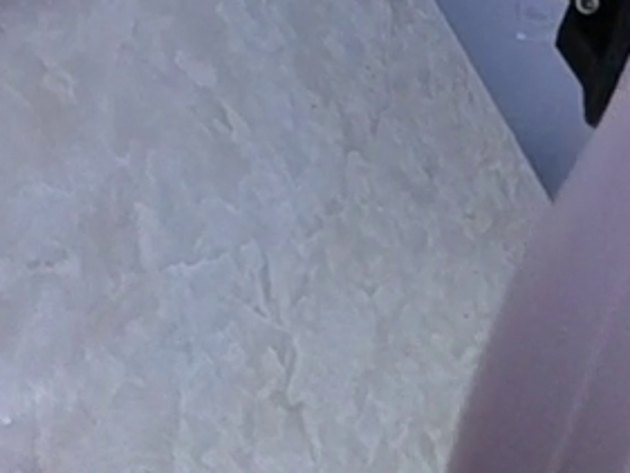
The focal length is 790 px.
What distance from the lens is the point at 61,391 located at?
0.774 feet

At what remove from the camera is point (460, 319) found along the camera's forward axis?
1.495ft

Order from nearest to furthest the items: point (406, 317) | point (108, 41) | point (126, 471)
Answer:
point (126, 471), point (108, 41), point (406, 317)

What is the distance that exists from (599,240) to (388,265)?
358 mm

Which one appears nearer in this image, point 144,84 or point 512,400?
point 512,400

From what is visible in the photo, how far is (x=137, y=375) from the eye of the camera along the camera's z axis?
262 mm

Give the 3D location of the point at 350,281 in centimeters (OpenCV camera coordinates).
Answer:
(1.7, 2.1, 38.1)

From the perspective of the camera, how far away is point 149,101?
1.018 ft

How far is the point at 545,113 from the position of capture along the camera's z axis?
2.302ft

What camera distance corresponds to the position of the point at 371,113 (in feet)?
1.487

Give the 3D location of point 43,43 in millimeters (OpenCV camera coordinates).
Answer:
(-101, -67, 274)

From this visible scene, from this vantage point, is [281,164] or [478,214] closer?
[281,164]

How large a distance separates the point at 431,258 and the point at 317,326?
0.126 meters

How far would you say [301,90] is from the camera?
40.3 cm

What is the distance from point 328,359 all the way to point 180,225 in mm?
92

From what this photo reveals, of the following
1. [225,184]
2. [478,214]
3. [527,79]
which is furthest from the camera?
[527,79]

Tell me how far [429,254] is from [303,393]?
155mm

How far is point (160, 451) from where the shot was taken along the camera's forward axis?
25.8 cm

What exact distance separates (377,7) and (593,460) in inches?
19.27

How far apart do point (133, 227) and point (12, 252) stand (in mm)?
54

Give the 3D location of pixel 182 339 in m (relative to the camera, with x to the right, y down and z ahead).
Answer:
(-0.048, 0.037, 0.285)

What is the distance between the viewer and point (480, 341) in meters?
0.466

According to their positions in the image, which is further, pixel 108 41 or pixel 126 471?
pixel 108 41
